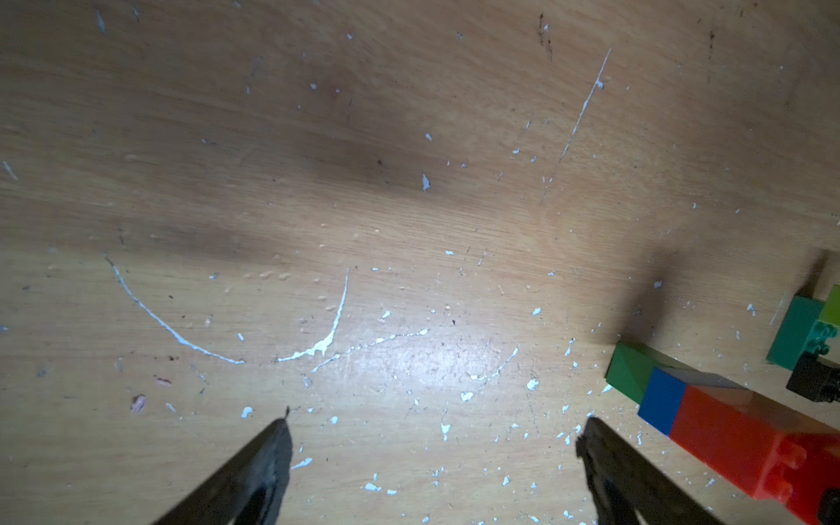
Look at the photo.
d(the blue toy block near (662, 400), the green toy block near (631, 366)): 3.4 cm
